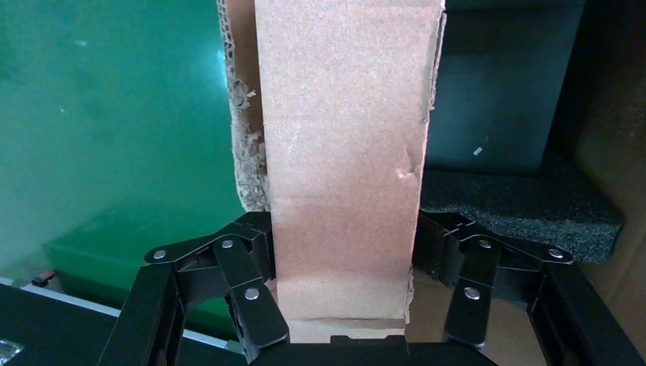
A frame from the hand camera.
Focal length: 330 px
Q1. What's the distance from my viewpoint to the spot at (628, 137)?
(a) 102 mm
(b) 171 mm
(c) 485 mm
(d) 288 mm
A1. d

Q2. Checking: how far is the spot at (276, 88) from my camera right now?
(a) 311 mm
(b) 157 mm
(c) 221 mm
(d) 112 mm
A2. d

Q3. Is distance camera to the spot at (605, 144) smaller than 200 mm?
(a) No
(b) Yes
A3. a

Q4. Does the spot at (344, 223) sit beyond the 200 mm mark from the camera?
(a) No
(b) Yes
A4. a

Q5. Do you think the spot at (506, 219) or the spot at (337, 28) is closer to the camera?
(a) the spot at (337, 28)
(b) the spot at (506, 219)
A5. a

Q6. Let me check the distance from the spot at (276, 88) to the spot at (506, 219).
(a) 130 mm
(b) 272 mm
(c) 569 mm
A6. b

Q7. depth of the spot at (474, 58)
(a) 330 mm
(b) 601 mm
(c) 181 mm
(d) 100 mm
A7. a

